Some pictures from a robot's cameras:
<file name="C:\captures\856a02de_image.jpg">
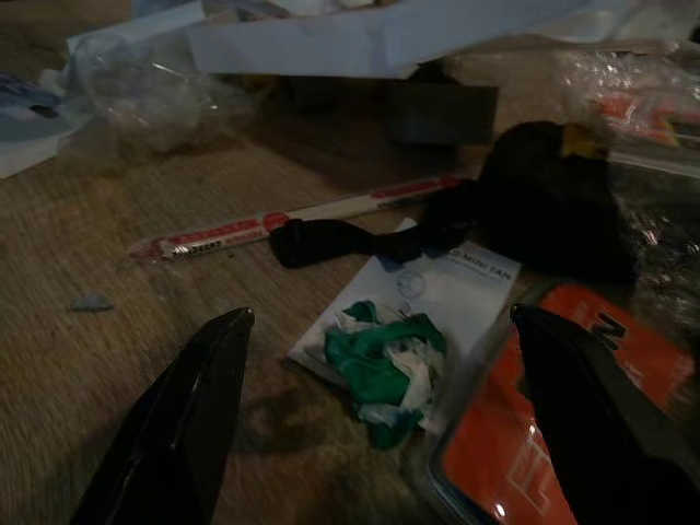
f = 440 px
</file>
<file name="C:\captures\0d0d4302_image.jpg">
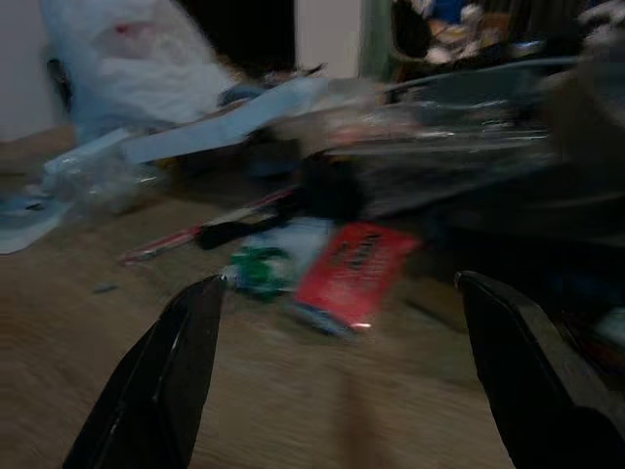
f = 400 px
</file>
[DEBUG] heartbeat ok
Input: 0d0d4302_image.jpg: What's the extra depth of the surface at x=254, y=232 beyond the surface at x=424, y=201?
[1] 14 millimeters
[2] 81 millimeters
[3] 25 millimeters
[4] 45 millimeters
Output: 4
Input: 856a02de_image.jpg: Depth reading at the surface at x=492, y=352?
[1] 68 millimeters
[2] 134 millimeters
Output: 2
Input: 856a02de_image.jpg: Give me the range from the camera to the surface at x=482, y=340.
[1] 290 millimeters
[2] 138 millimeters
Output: 2
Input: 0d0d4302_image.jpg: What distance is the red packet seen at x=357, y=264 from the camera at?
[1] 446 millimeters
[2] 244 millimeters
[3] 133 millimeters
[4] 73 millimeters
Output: 2
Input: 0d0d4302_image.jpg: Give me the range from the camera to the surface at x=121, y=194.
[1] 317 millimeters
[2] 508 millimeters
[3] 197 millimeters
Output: 1
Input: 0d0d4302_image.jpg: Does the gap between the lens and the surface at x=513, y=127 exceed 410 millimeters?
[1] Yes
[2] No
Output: 2
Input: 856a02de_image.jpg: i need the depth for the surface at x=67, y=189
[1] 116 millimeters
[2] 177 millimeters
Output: 2
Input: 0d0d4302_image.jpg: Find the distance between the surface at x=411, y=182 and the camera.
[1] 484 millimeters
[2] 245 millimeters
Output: 2
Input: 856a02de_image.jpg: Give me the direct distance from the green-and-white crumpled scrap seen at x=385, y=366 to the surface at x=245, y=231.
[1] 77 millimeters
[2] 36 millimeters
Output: 1
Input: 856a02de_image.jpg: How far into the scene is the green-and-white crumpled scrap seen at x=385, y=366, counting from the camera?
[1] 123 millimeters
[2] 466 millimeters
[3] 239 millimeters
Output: 1
